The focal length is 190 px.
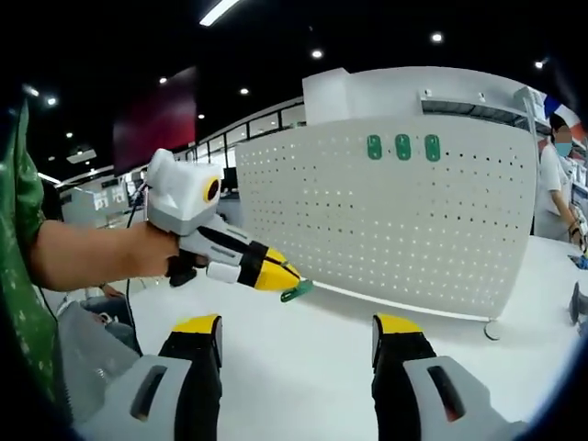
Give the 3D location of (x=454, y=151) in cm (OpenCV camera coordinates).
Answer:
(24.8, -12.1, 21.4)

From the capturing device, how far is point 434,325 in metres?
0.27

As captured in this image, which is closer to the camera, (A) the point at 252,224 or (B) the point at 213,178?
(B) the point at 213,178

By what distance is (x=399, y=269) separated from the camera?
332 mm

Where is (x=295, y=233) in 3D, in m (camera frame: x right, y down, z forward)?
(-0.004, 0.015, 0.467)

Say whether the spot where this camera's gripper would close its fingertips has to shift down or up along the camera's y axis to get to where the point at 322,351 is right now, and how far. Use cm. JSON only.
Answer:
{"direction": "down", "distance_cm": 15.3}

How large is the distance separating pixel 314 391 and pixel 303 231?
334 mm

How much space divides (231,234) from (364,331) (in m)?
0.28

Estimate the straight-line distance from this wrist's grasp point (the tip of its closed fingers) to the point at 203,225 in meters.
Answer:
0.15

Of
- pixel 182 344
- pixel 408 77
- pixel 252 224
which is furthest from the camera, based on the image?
pixel 408 77

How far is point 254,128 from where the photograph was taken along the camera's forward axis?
4199 millimetres

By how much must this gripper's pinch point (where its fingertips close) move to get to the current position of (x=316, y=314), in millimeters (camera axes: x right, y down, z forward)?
(29, 124, 243)

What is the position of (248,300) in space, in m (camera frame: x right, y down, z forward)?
(-0.115, 0.174, 0.429)

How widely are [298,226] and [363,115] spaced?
2625 mm

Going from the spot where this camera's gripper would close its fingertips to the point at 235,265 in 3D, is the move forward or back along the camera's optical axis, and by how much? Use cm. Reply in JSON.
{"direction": "forward", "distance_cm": 4.9}

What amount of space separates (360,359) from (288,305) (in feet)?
0.67

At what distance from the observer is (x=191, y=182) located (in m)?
0.15

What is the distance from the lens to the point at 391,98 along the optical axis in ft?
6.55

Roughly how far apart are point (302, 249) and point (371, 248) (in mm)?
171

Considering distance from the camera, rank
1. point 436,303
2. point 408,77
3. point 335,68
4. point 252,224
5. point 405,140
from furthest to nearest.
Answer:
point 335,68
point 408,77
point 252,224
point 436,303
point 405,140

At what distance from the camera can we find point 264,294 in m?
0.45

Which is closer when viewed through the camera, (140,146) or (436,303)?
(436,303)

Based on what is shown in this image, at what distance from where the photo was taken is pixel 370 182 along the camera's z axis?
12.71 inches

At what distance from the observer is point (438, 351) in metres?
0.21

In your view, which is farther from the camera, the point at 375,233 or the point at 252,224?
the point at 252,224

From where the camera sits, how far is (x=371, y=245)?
35.6cm

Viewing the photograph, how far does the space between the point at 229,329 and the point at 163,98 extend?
86.4 cm
